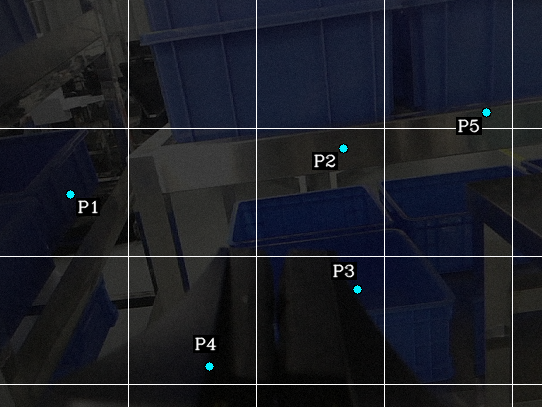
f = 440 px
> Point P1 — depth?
1101 mm
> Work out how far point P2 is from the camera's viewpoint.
586 mm
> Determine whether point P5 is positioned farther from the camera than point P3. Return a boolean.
false
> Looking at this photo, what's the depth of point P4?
68 mm
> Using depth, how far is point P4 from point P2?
539 mm
